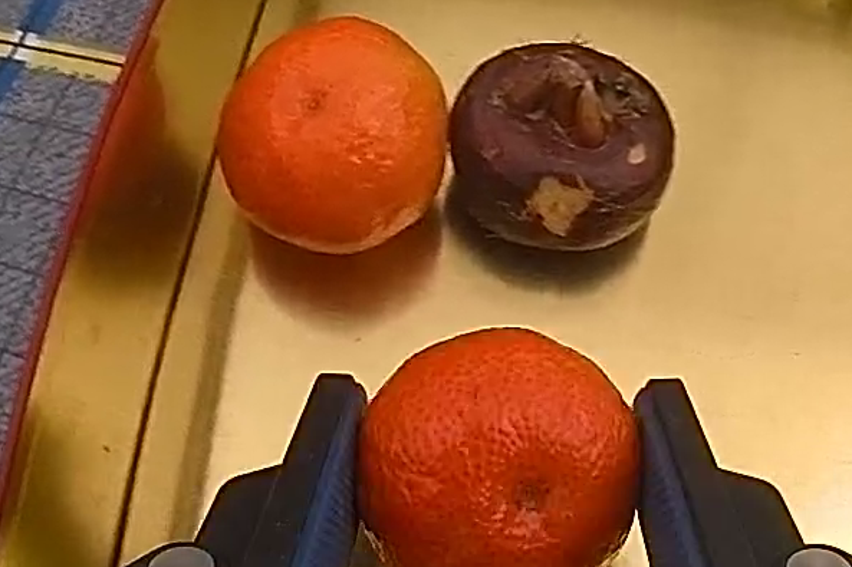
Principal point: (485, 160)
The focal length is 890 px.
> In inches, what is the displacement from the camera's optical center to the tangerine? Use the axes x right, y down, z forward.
0.0, 1.4, 3.9
